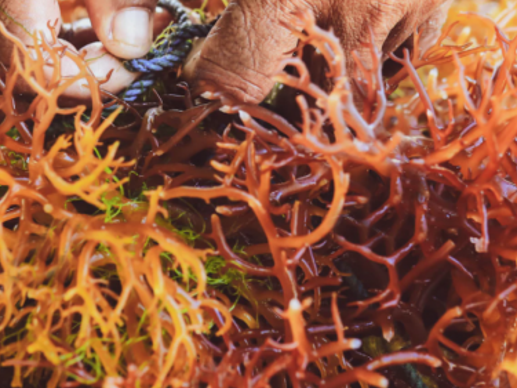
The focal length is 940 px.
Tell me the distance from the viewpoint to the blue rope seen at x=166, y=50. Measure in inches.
Roughly 12.2 inches from the viewpoint.
